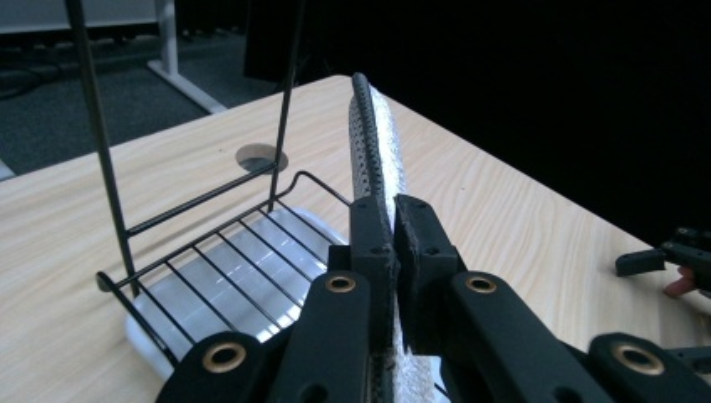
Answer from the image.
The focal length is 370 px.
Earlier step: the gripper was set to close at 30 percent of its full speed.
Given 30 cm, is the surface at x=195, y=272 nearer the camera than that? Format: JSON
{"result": true}

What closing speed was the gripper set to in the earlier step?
30 percent of full speed

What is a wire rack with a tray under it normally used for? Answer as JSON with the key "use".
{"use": "holding items such as dishes while the tray below catches drips"}

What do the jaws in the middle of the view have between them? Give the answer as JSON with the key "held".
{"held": "a thin grey and silvery item with a mesh-like texture and a dark edge"}

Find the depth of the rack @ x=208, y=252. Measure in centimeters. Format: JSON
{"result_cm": 24.6}

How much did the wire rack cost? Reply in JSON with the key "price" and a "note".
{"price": null, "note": "The photo can't show what the rack cost."}

